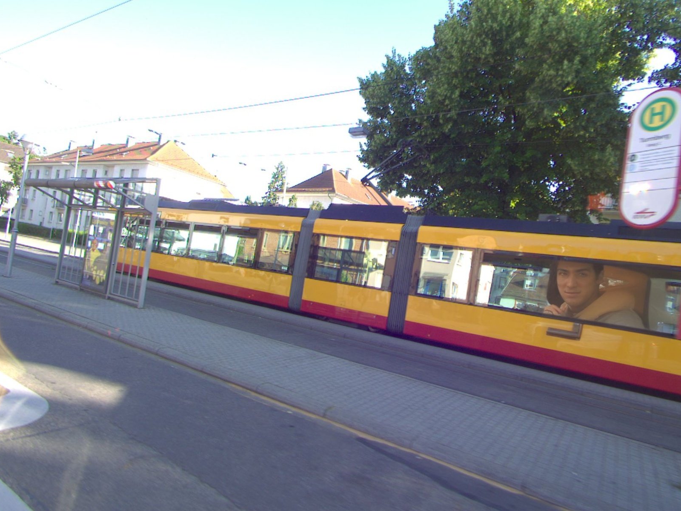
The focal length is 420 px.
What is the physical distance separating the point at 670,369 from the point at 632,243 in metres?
2.38

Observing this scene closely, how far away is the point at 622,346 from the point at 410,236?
207 inches

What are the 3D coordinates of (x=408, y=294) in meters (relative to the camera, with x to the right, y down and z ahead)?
(1.74, 0.97, 10.63)

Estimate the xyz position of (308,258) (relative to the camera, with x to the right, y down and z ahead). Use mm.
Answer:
(-936, 93, 12714)

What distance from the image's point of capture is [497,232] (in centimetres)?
964

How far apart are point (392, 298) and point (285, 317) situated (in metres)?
2.94

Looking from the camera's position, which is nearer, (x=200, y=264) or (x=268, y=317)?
(x=268, y=317)

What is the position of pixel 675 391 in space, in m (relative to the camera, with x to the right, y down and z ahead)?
(6.16, 2.40, 7.31)

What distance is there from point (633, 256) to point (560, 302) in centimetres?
161

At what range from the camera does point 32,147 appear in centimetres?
1184

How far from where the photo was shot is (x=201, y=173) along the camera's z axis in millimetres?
55043

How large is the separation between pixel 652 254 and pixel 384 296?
5915 millimetres

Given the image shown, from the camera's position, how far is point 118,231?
10.0 m

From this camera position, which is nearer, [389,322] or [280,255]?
[389,322]

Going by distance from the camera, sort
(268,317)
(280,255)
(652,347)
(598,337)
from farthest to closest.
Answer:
1. (280,255)
2. (268,317)
3. (598,337)
4. (652,347)

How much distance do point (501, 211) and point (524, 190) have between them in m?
1.17

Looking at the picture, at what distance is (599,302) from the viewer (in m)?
8.18

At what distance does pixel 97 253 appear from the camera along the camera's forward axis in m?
10.4

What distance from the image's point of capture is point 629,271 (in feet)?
32.2

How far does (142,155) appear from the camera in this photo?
52212 millimetres

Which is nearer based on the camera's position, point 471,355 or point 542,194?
point 471,355

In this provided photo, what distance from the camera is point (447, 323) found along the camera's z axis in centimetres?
993

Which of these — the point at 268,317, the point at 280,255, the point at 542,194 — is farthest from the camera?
the point at 542,194
